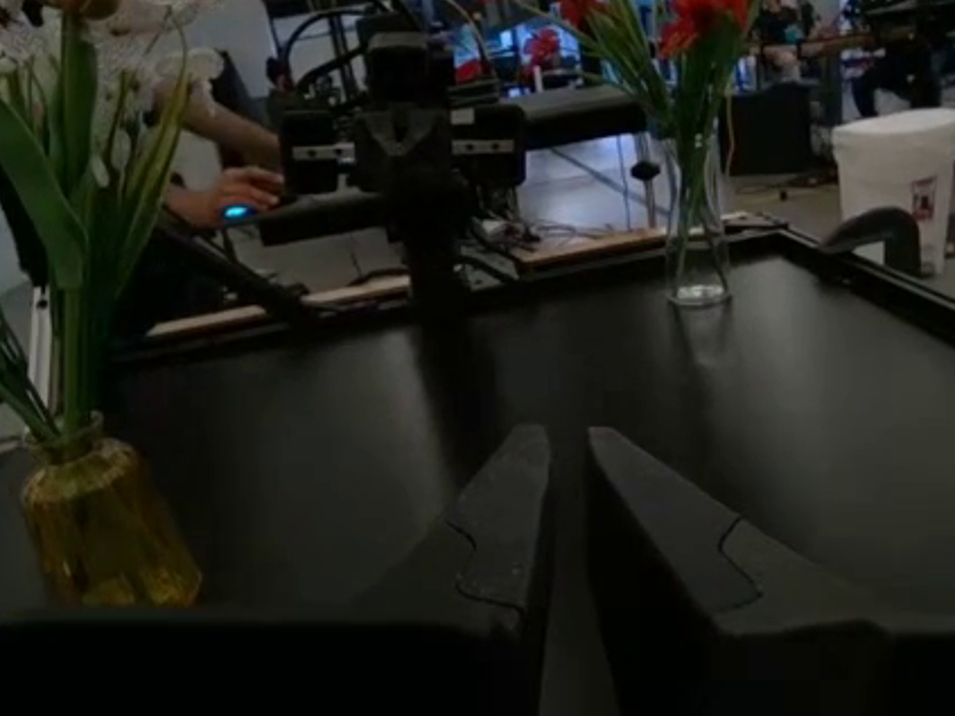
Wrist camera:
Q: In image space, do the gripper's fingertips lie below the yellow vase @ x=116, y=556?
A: No
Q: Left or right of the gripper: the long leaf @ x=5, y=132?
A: Left
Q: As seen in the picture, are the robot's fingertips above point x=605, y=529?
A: Yes
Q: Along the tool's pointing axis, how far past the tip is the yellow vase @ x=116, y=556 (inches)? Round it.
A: 7 inches
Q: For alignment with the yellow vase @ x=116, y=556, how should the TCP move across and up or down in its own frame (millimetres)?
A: Left by 192 millimetres and down by 163 millimetres
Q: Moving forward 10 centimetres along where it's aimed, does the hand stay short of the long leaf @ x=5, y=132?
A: Yes
